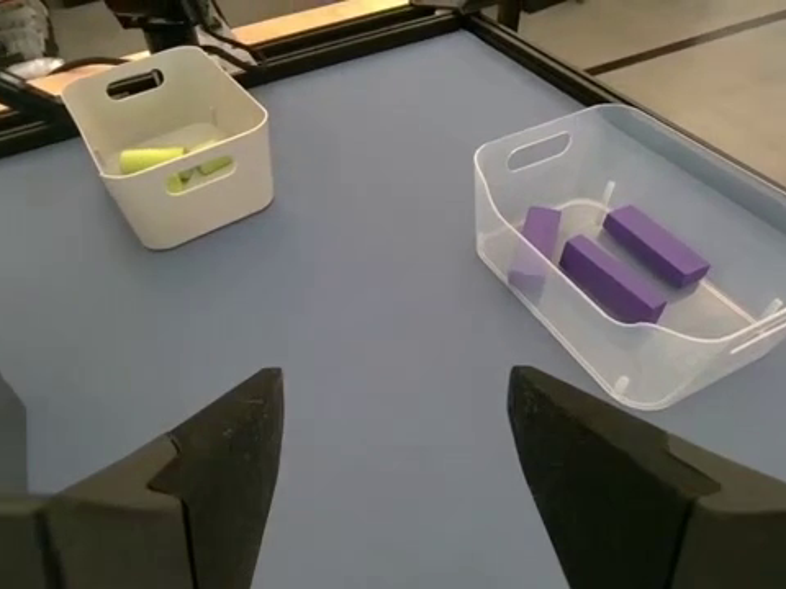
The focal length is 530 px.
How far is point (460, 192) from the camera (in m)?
0.46
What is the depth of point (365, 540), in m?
0.28
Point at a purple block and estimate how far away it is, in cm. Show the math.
Position in the image: (652, 244)
Edges: (611, 211), (698, 281)
Size in the image = √((698 - 611)² + (281 - 211)²) = 112 px
Real size ≈ 7.7 cm
Depth = focal length × real size / size in the image = 530 × 7.7 / 112 = 36.4 cm
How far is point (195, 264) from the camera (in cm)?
42.5
